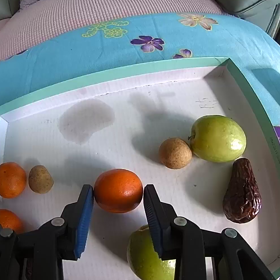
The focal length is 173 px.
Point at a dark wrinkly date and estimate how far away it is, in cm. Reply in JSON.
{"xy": [242, 194], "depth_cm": 9.8}
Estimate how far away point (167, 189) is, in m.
0.14
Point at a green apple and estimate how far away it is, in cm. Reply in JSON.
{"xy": [150, 259], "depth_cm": 8.8}
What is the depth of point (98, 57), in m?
0.21
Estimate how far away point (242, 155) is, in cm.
13.4
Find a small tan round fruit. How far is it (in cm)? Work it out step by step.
Pixel: (175, 154)
Endpoints: (163, 164), (186, 142)
Span in pixels = sqrt((186 - 163)^2 + (164 - 142)^2) = 32 px
Actual span: about 2.4 cm
Distance = focal length * actual span / span in pixels = 173 * 2.4 / 32 = 13.0 cm
